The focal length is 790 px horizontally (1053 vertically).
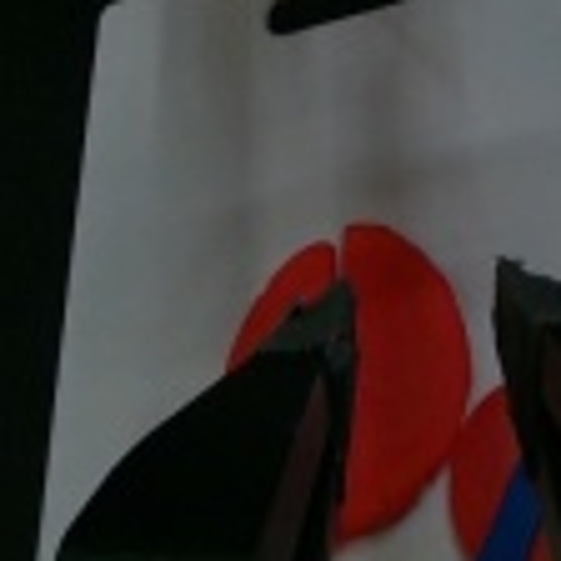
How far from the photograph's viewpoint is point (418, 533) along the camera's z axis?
28.1 centimetres

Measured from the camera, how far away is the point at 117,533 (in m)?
0.079

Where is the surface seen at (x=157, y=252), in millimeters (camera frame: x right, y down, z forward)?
(-54, -10, 368)

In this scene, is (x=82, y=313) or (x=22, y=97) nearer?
(x=82, y=313)

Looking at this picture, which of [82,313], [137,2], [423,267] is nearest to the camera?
[423,267]

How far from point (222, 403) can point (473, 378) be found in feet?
0.688

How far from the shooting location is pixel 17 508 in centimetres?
34.4

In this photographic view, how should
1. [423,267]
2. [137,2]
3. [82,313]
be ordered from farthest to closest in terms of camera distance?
[137,2]
[82,313]
[423,267]

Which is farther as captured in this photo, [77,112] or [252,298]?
[77,112]

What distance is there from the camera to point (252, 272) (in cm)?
34.6

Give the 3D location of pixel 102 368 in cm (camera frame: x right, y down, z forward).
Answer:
(-7.5, 2.8, 35.5)

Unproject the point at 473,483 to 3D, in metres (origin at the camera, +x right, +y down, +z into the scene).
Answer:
(0.069, 0.054, 0.276)

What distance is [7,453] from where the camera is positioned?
35.6 centimetres

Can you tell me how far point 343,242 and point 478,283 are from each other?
0.189 ft

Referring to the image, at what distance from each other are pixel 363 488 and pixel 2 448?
162mm

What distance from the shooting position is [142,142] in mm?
396

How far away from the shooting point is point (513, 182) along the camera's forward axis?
0.319 metres

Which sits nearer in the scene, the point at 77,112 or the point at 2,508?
the point at 2,508

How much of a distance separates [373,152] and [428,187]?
1.19 inches

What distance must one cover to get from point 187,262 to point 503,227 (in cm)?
14.0

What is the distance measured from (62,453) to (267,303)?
98 mm

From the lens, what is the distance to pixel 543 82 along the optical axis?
332mm

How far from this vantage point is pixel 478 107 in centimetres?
33.8
